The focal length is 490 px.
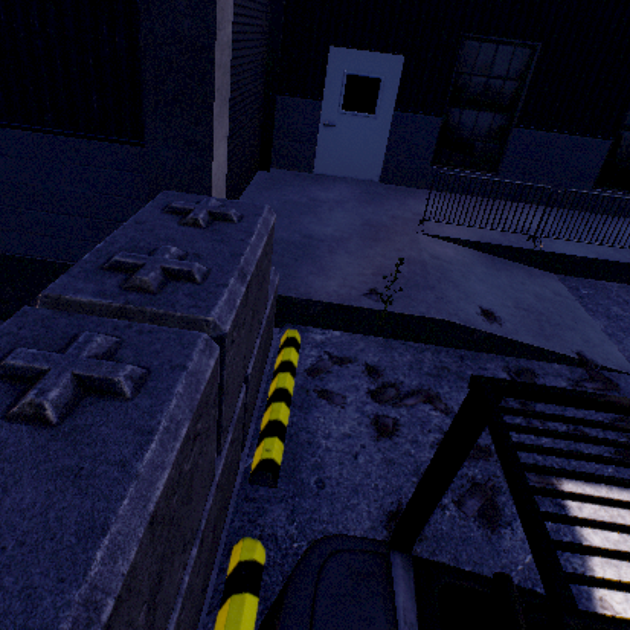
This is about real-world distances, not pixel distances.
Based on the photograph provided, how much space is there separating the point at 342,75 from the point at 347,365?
723 cm

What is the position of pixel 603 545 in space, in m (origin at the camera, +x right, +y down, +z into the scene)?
(2.23, 1.79, 3.84)

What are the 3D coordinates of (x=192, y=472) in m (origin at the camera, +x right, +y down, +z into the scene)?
(-0.52, 0.67, 2.04)

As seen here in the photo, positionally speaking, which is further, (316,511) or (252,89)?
(252,89)

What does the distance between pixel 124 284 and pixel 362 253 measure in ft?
17.0

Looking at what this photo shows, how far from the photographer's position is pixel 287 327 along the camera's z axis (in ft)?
19.6

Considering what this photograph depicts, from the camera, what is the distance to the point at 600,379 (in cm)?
595

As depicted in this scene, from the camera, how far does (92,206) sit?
18.0ft

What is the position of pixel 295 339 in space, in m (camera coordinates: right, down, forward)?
(-0.24, 0.28, 5.50)

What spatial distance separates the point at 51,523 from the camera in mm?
1304

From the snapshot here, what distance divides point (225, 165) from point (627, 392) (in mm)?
5302

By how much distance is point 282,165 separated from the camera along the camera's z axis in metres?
11.1

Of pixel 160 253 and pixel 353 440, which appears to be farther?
pixel 353 440

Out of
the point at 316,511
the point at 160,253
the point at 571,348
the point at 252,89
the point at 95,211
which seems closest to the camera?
the point at 160,253

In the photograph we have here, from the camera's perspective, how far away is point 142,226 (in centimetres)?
324

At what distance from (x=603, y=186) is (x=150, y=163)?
1007 cm

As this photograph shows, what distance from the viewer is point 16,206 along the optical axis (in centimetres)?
553

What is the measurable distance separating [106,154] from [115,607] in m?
4.97

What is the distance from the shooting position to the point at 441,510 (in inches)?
153

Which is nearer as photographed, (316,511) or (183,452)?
(183,452)

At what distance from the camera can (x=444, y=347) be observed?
609cm

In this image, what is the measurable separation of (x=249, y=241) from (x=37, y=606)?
245 centimetres

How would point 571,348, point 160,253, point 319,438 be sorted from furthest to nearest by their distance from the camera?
point 571,348 > point 319,438 > point 160,253
